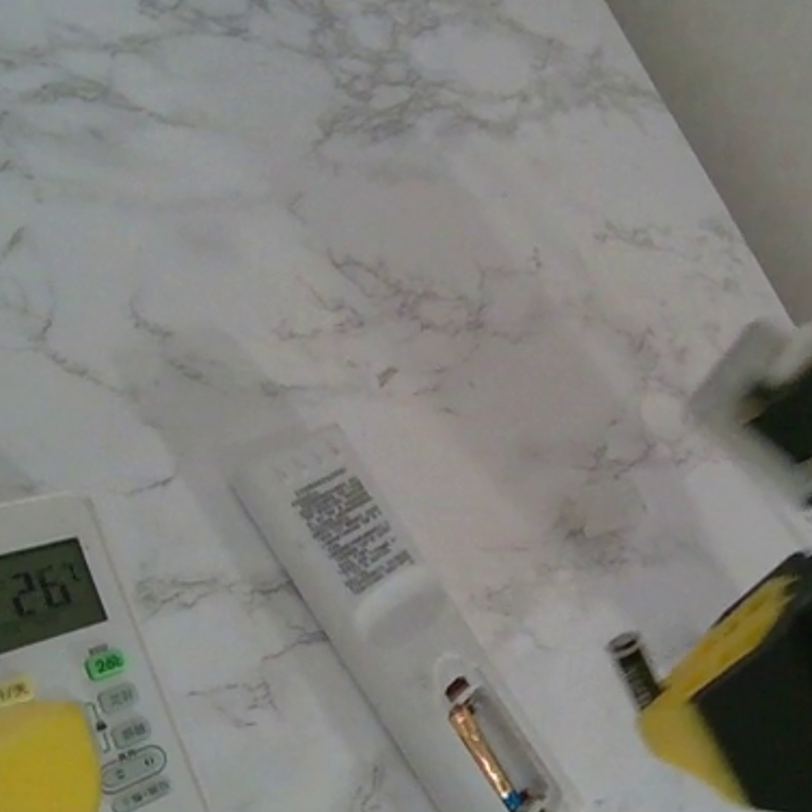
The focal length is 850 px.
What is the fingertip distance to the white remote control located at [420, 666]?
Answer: 0.210 m
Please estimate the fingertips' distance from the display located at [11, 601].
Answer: 0.191 m
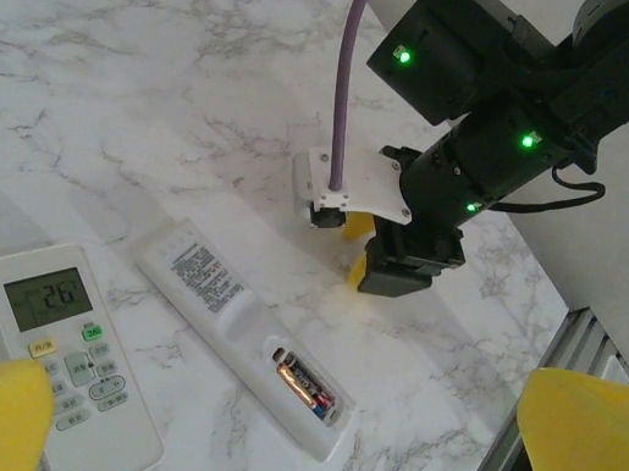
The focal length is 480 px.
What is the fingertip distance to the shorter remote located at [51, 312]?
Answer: 0.196 m
